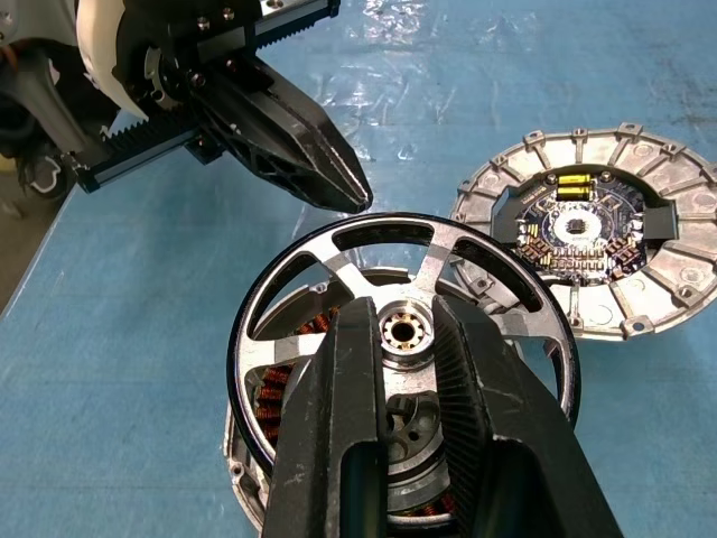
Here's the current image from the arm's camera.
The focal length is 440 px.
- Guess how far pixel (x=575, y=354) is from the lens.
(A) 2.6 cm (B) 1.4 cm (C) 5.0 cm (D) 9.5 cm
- (D)
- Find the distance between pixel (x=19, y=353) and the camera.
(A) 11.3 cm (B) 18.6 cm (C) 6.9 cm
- (B)
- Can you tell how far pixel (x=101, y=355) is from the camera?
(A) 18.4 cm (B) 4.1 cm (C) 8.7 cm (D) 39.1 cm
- (A)
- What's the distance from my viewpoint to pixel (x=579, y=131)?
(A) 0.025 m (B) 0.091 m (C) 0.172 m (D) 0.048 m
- (C)
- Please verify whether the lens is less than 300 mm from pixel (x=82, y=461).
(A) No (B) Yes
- (B)
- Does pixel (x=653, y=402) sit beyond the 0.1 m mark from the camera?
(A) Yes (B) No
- (A)
